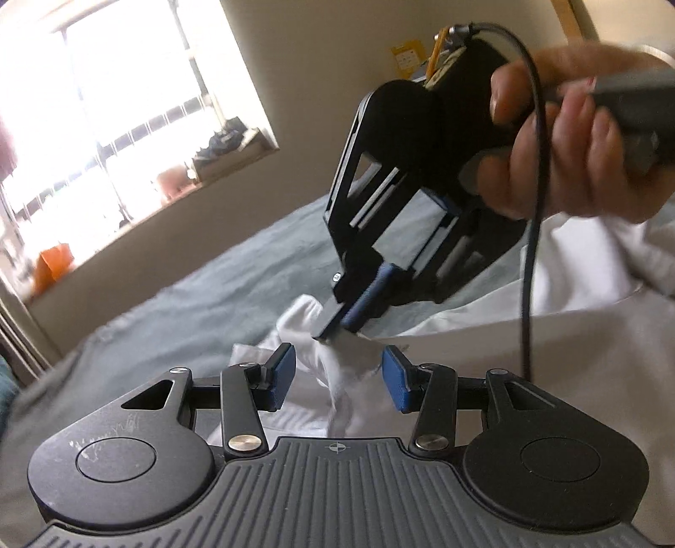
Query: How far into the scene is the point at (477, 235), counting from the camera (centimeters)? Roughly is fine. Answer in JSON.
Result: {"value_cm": 17}
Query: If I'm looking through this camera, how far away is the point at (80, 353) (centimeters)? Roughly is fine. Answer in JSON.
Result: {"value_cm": 51}
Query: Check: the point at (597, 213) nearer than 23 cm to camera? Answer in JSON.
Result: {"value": true}
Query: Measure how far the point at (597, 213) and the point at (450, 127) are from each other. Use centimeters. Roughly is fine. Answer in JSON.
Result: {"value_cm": 8}
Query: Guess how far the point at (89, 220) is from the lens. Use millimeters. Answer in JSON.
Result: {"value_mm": 1442}
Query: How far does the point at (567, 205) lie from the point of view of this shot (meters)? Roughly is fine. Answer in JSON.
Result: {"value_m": 0.10}
